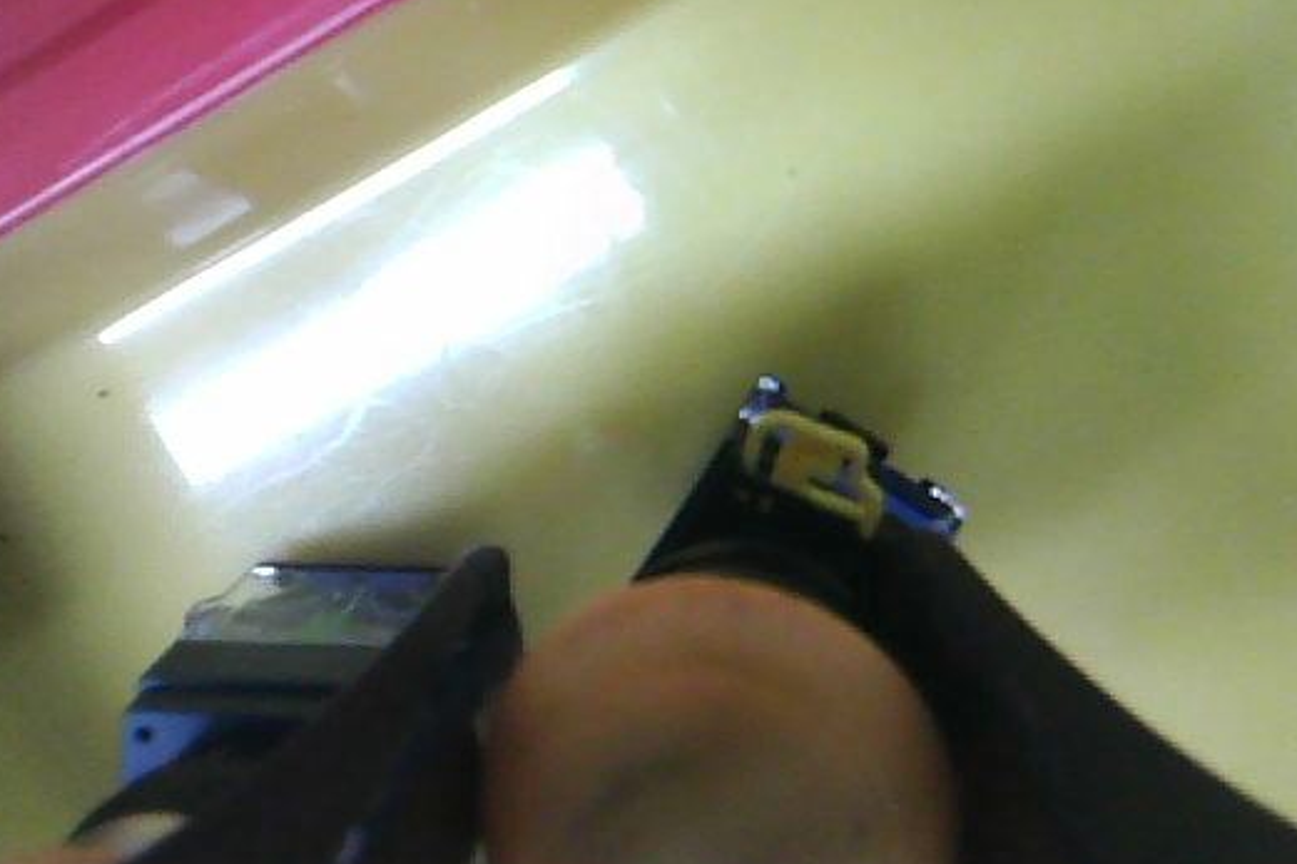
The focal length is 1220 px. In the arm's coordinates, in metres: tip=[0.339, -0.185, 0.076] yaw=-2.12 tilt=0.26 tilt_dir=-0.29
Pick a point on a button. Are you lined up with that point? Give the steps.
Button: pixel (725, 755)
Spot straight below the gripper: (722, 641)
Error right in the image: about 0.002 m
Error up in the image: about 0.006 m (as if seen from straight overhead; perspective puts the point's pixel below the landing spot)
Image right, in the arm's axes = (cos(yaw), sin(yaw)) = (cos(-2.12), sin(-2.12)) = (-0.522, -0.853)
Image up, in the arm's axes = (-sin(yaw), cos(yaw)) = (0.853, -0.522)
Move = error right * image right + error up * image up = 0.002 * (-0.522, -0.853) + 0.006 * (0.853, -0.522) = (0.004, -0.005) m
Target = tip + move = (0.339, -0.185) + (0.004, -0.005) = (0.343, -0.190) m
Length of the move = sqrt(0.004^2 + (-0.005)^2) = 0.006 m
Lined up (within 0.02 m)? 0.006 < 0.02, so yes
